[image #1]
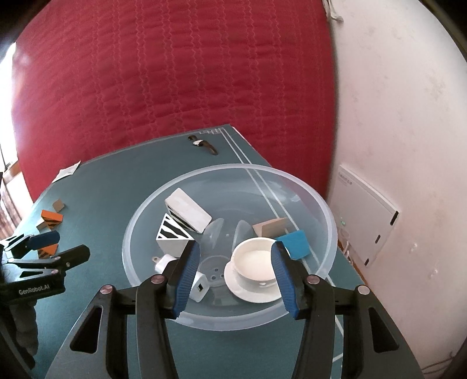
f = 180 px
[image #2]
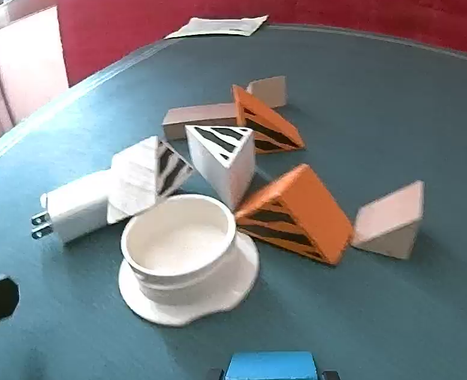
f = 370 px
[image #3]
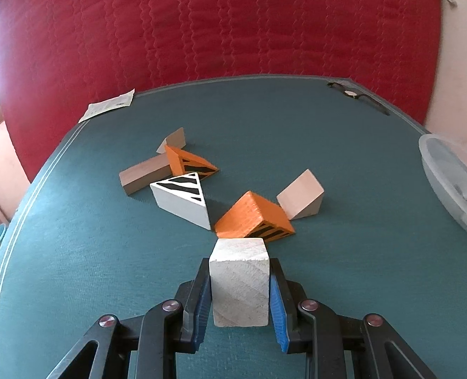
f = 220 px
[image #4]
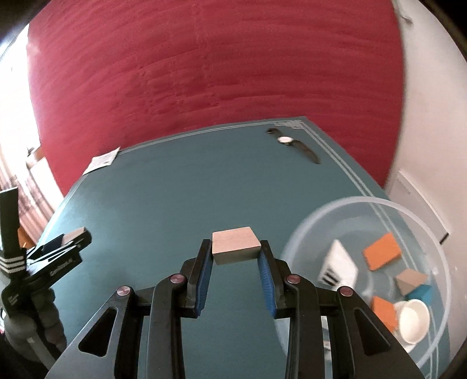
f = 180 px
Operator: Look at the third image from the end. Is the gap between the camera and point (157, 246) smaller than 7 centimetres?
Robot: no
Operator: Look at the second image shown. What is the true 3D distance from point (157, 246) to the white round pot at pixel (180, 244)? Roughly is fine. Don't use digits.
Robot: one centimetre
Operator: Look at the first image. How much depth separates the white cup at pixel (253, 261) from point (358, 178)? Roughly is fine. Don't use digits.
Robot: fifty-one centimetres
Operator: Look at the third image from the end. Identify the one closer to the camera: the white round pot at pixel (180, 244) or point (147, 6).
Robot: the white round pot at pixel (180, 244)
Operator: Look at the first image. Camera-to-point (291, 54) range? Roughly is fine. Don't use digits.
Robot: fifty-two centimetres
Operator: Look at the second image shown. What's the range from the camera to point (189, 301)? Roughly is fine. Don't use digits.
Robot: fifteen centimetres
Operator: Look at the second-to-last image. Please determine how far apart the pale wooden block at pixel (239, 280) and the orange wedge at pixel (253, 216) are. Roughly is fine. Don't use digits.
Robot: six centimetres
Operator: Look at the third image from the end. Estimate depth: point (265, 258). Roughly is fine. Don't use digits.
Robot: seventeen centimetres
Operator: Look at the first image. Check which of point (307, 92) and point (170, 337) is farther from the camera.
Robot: point (307, 92)
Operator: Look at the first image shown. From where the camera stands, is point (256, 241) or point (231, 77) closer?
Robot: point (256, 241)
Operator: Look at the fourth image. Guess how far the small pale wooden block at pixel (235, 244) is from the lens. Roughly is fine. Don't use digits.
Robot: eleven centimetres
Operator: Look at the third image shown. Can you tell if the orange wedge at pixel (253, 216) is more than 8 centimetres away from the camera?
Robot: yes
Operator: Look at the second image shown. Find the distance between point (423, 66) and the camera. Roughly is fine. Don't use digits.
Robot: forty centimetres
